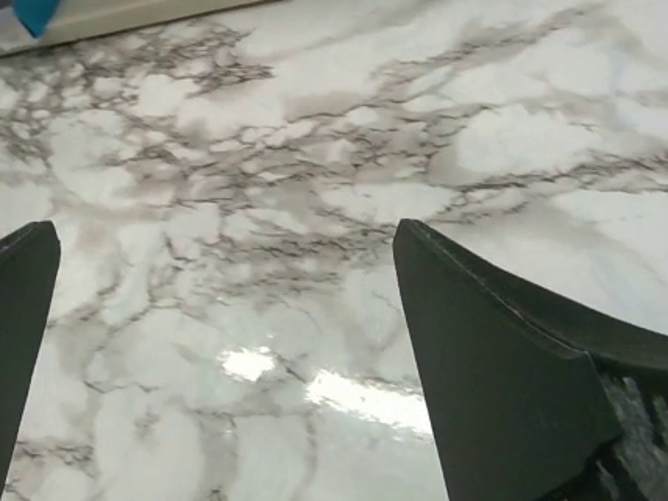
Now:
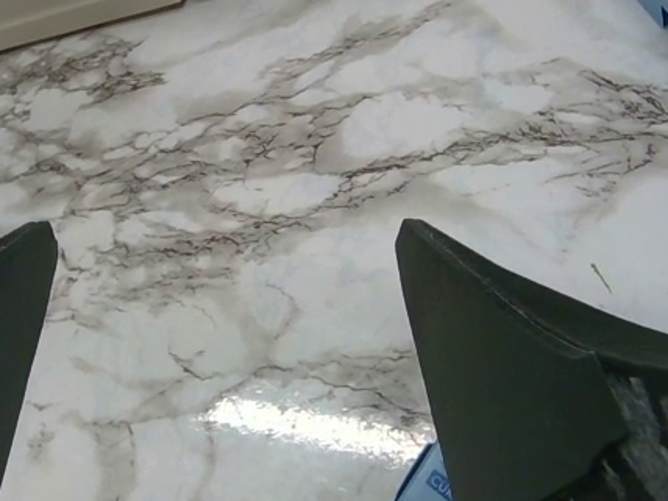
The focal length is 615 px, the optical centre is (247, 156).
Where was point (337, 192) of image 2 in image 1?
[450, 206]
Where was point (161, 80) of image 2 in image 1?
[269, 74]
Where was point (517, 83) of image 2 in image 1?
[655, 105]
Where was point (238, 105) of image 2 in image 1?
[347, 106]
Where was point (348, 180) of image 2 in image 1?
[463, 194]
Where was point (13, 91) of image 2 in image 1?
[121, 74]
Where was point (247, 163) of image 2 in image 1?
[356, 167]
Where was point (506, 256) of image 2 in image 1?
[633, 293]
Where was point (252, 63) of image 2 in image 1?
[363, 62]
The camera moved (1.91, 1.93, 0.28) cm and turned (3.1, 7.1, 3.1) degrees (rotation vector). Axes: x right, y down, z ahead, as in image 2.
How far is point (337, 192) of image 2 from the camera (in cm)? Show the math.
Same point in image 1: (450, 206)
Lens distortion: small
With the camera's turn undone = (450, 206) rotated by (-3.1, -7.1, -3.1) degrees = (372, 229)
Disparity in y = 229 - 192 = 37 px
Pixels from centre = 229 - 156 = 73 px
Depth = (focal length × move down - pixels from centre × move ahead) / disparity = (615 × 1.93 - 73 × 0.28) / 37 = (1186.95 - 20.44) / 37 = 1166.51 / 37 = 31.5 cm
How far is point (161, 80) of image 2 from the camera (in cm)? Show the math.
Same point in image 1: (269, 74)
Lens distortion: small
With the camera's turn undone = (269, 74) rotated by (-3.1, -7.1, -3.1) degrees = (189, 108)
Disparity in x = 189 - 161 = 28 px
Pixels from centre = 189 - 247 = -58 px
Depth = (focal length × move right - pixels from centre × move ahead) / disparity = (615 × 1.91 - (-58) × 0.28) / 28 = (1174.65 - (-16.24)) / 28 = 1190.89 / 28 = 42.5 cm
